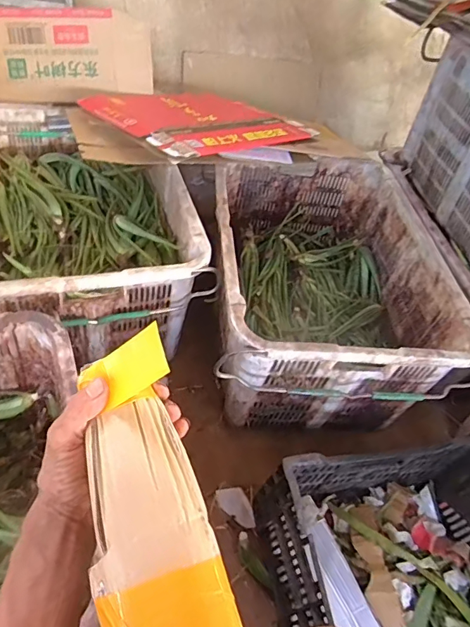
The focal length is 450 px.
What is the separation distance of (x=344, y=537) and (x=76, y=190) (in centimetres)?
96.3

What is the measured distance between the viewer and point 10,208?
100.0 centimetres

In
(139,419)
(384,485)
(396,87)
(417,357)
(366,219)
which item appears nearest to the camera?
(139,419)

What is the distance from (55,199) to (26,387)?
1.525ft

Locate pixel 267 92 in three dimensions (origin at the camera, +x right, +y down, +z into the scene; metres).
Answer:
(0.105, -0.738, 1.523)

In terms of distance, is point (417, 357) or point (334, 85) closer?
point (417, 357)

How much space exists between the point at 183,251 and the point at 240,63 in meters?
0.825

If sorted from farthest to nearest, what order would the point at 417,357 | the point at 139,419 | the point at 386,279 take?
1. the point at 386,279
2. the point at 417,357
3. the point at 139,419

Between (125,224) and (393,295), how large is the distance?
0.665 metres

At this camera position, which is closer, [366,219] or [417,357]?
[417,357]

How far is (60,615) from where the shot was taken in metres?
0.309

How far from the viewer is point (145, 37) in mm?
1097

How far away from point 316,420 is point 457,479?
26.7cm

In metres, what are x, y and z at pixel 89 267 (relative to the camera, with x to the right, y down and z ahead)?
(-0.311, -0.097, 0.939)

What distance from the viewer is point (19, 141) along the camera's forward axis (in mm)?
1126

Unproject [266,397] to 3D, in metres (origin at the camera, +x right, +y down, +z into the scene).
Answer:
(0.061, 0.170, 0.912)

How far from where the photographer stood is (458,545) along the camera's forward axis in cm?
85.3

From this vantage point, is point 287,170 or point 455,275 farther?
point 287,170

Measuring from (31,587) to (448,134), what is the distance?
1154 millimetres

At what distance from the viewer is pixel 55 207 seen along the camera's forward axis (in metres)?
1.004

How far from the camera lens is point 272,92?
1526 millimetres

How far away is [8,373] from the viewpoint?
0.732 m

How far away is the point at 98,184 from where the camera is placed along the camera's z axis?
1.124 m
